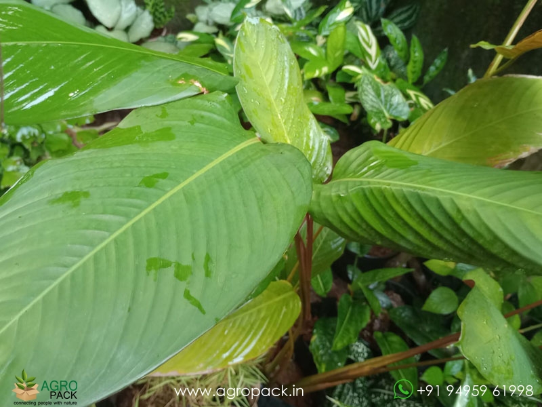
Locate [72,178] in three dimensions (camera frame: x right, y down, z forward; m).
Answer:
(-0.23, -0.03, 0.37)

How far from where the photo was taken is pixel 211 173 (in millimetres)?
412

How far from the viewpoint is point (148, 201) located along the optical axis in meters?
0.37

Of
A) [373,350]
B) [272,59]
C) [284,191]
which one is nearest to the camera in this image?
[284,191]

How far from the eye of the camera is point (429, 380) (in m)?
0.75

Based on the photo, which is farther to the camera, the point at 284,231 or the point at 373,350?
the point at 373,350

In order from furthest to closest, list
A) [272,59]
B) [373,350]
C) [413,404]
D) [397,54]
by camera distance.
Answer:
1. [397,54]
2. [373,350]
3. [413,404]
4. [272,59]

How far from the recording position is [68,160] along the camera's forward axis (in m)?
0.39

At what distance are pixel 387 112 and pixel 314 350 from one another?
78 centimetres

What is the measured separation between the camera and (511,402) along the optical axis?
713 mm

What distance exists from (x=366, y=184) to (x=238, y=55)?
32 centimetres

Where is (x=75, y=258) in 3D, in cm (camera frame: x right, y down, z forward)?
(-19, 5, 32)

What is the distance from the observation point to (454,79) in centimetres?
131

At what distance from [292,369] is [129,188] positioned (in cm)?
79

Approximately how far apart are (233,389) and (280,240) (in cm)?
64

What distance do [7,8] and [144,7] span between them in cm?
148

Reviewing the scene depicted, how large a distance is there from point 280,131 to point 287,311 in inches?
14.8

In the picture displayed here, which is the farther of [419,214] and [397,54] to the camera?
[397,54]

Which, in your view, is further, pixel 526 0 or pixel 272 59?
pixel 526 0

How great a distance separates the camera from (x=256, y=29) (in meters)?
0.58

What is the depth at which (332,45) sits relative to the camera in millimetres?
1254

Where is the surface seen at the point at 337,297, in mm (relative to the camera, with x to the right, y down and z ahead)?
(219, 311, 1090)

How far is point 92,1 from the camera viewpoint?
1.50 m
